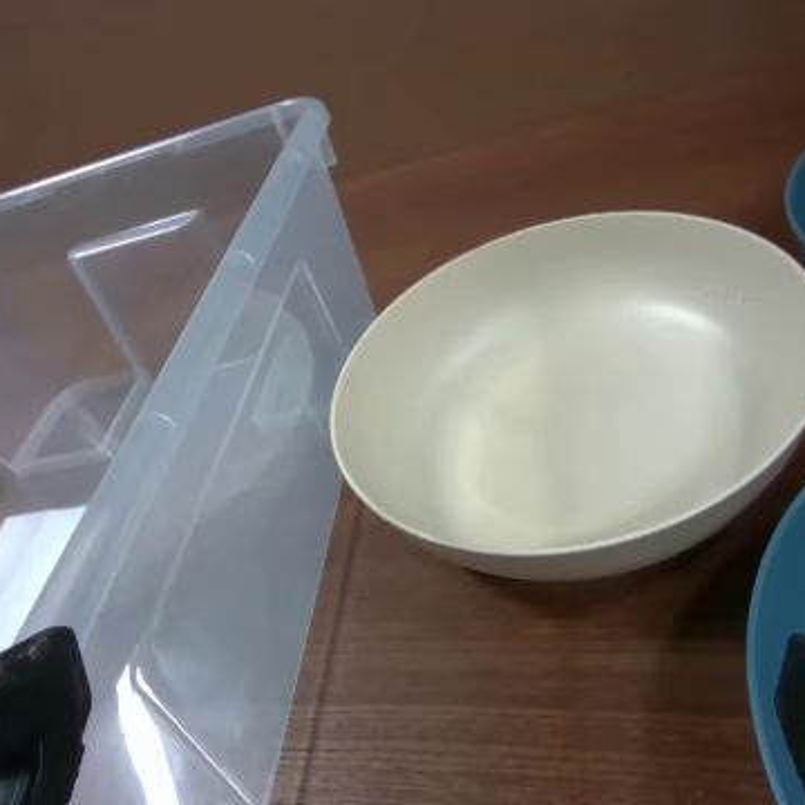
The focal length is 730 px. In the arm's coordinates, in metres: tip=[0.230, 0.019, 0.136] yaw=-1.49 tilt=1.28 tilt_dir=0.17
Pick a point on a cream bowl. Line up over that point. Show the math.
Cream bowl: pixel (582, 392)
Going straight down, the gripper lands: below the picture
Error right in the picture ≈ 0.017 m
Error up in the picture ≈ 0.209 m
Picture right, in the arm's axes = (cos(yaw), sin(yaw)) = (cos(-1.49), sin(-1.49)) = (0.081, -0.997)
Picture up, in the arm's axes = (-sin(yaw), cos(yaw)) = (0.997, 0.081)
Move = error right × picture right + error up × picture up = 0.017 × (0.081, -0.997) + 0.209 × (0.997, 0.081) = (0.210, 0.000) m
Target = tip + move = (0.230, 0.019) + (0.210, 0.000) = (0.440, 0.019) m
Distance to move = √(0.210² + 0.000²) = 0.210 m
Lined up to begin with (within 0.02 m)? 0.210 ≥ 0.02, so no
